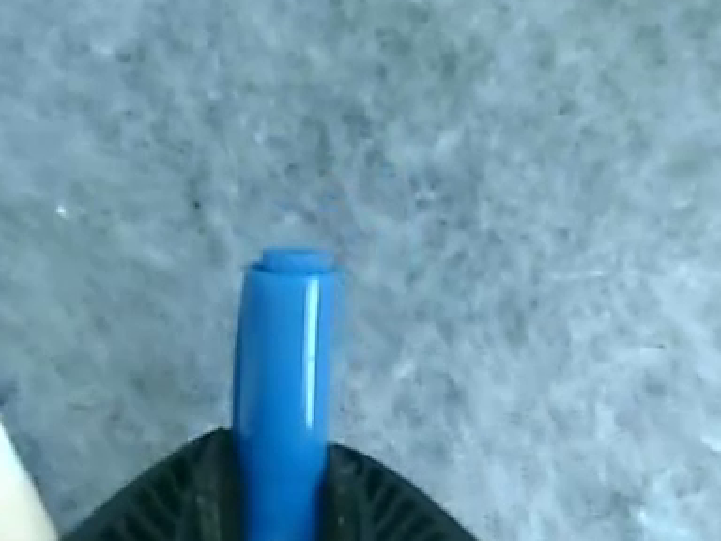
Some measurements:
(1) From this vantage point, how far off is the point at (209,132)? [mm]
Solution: 132 millimeters
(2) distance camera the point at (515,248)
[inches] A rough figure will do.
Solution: 5 inches
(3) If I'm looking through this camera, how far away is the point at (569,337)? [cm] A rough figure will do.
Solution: 14 centimeters
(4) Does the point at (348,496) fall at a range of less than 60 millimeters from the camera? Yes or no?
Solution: no
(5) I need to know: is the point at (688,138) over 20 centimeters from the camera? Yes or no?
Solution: no
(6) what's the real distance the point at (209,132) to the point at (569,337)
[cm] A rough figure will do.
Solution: 7 centimeters
